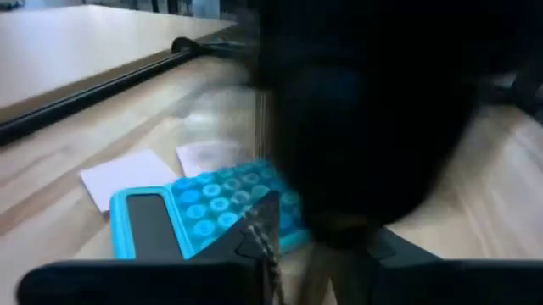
> Work out how far the gripper fingertips are from the blue calculator. I need it in cm. Number only.
14.4
